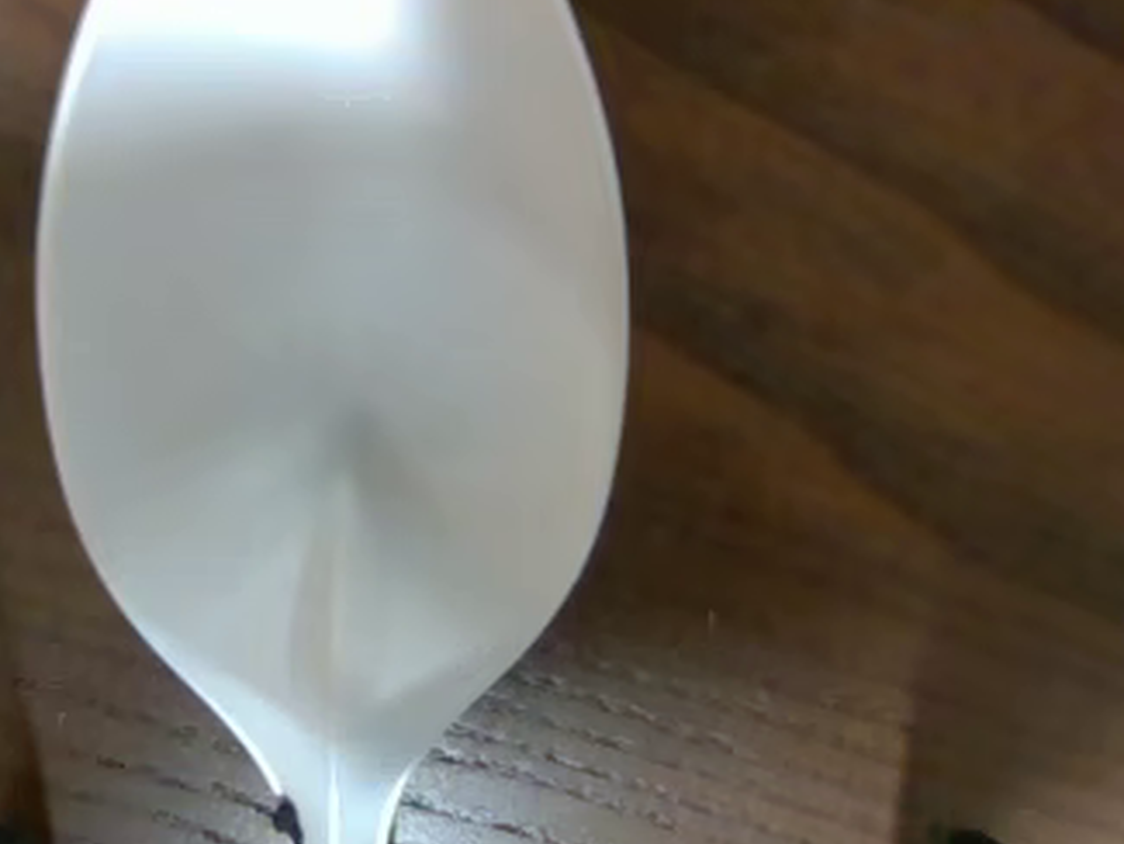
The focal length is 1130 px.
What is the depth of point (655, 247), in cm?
8.3
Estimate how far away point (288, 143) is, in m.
0.068
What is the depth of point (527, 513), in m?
0.078
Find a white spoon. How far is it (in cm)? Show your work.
Pixel: (337, 233)
Edge pixels: (67, 491), (603, 491)
Apparent span = 603 − 67 = 536 px
Real span ≈ 3.6 cm
Depth = focal length × real span / apparent span = 1130 × 3.6 / 536 = 7.6 cm
